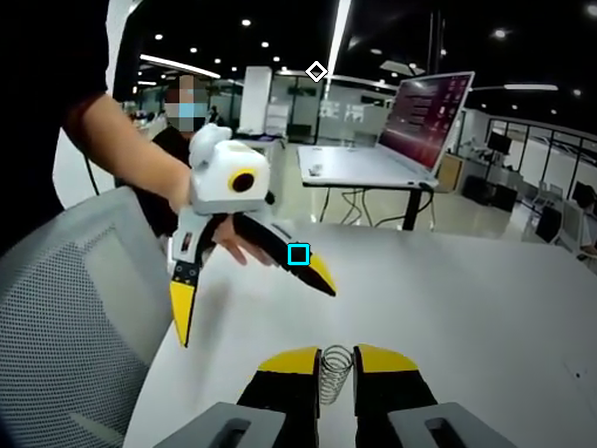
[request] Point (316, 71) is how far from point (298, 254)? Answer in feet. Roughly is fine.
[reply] 20
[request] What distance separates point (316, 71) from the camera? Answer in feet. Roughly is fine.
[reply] 17
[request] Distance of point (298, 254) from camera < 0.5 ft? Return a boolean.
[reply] false
